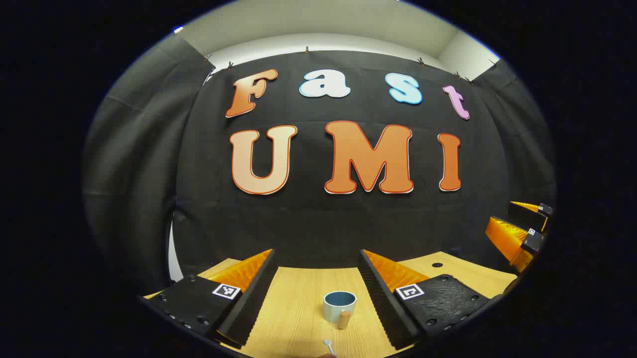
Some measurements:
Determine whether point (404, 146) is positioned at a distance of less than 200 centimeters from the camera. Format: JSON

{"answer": true}

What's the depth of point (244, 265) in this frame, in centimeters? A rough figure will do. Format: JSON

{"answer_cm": 9}

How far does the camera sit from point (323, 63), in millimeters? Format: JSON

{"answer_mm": 661}

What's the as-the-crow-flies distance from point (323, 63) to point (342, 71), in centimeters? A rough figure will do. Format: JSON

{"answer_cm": 13}

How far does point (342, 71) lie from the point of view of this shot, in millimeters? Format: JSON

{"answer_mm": 660}

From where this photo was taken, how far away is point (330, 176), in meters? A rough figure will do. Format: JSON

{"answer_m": 0.66}

